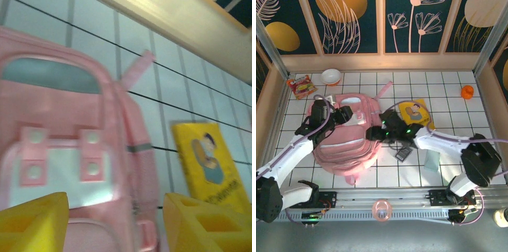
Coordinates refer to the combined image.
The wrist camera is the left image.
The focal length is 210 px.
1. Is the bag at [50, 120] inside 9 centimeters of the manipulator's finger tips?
no
